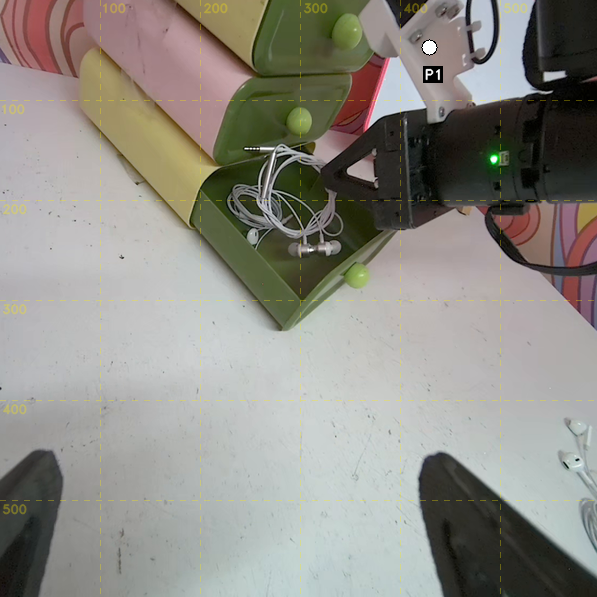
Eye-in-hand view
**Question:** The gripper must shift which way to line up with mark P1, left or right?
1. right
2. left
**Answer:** 1

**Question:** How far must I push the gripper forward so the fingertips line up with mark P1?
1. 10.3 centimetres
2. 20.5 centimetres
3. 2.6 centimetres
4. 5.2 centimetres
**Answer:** 2

